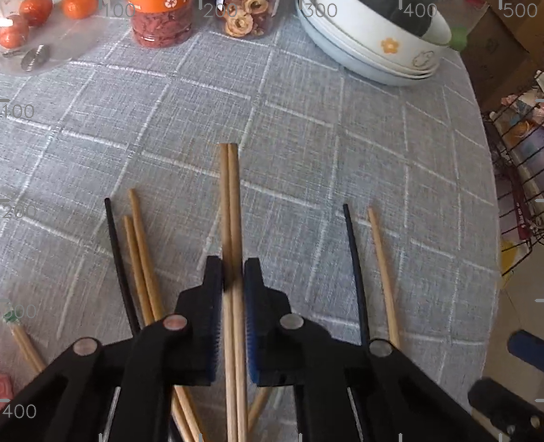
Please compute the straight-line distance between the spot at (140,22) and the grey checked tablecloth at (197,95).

roughly 0.087 m

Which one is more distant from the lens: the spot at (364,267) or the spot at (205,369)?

the spot at (364,267)

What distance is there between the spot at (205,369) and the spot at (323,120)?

roughly 0.204 m

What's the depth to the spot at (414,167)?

roughly 0.236 m

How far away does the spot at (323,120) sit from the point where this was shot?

roughly 0.223 m

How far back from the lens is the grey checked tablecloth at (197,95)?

roughly 0.201 m

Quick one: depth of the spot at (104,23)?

roughly 0.202 m

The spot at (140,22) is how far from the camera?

roughly 0.181 m

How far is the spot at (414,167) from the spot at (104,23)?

roughly 0.329 m

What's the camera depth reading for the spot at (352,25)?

roughly 0.202 m

